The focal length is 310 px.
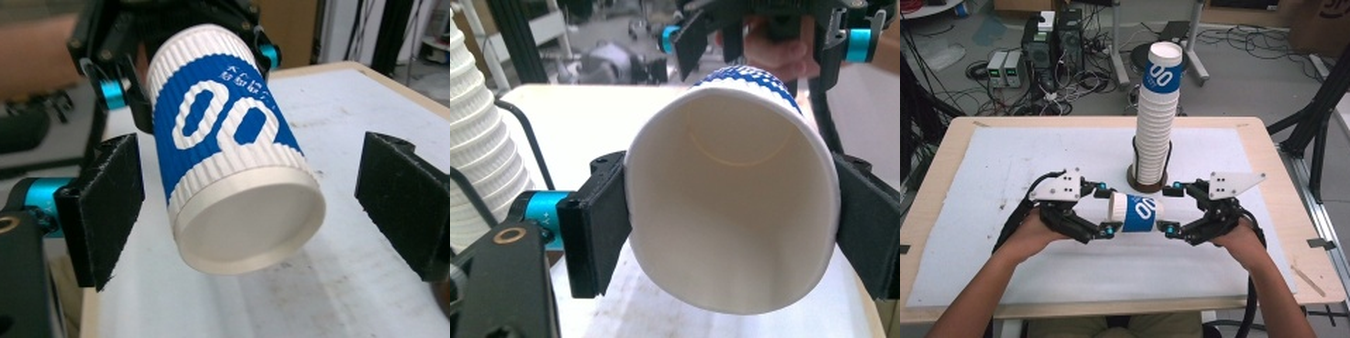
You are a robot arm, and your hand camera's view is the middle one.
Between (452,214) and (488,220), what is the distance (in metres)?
0.028

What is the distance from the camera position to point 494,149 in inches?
8.98

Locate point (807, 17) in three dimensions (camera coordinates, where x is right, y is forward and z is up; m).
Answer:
(0.093, 0.205, 0.105)

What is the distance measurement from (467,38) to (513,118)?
2.135m

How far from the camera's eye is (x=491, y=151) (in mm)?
226

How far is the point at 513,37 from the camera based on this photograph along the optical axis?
1.229 metres

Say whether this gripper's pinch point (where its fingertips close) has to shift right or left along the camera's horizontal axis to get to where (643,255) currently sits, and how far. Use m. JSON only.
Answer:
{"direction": "left", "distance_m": 0.028}

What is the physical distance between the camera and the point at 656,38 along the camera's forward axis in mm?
2988

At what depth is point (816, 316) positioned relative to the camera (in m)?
0.223

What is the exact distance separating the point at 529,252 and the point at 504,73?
2.330m

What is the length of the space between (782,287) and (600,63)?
198.8cm

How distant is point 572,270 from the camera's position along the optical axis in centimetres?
7.5

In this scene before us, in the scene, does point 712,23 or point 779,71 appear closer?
point 712,23

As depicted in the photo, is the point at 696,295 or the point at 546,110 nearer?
the point at 696,295

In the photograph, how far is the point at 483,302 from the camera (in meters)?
0.053

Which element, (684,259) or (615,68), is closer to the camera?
(684,259)

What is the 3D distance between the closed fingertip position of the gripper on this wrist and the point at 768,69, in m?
0.151

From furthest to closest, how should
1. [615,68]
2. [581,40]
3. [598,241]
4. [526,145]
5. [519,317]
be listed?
[581,40] > [615,68] > [526,145] > [598,241] > [519,317]

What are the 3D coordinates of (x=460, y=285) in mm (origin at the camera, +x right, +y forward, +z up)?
(-43, 65, -24)

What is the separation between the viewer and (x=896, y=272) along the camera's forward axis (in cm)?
5.9

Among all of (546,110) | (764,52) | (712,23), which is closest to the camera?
(712,23)

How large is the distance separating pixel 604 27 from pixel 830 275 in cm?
361.1

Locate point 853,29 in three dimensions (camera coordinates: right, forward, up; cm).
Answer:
(9.0, 14.7, 7.1)

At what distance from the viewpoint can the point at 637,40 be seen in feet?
9.912

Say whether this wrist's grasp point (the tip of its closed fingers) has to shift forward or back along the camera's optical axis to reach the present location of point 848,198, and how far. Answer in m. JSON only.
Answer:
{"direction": "back", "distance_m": 0.040}

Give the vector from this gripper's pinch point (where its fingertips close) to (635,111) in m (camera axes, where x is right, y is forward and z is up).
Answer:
(-0.083, 0.392, 0.100)

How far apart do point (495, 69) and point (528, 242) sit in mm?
2300
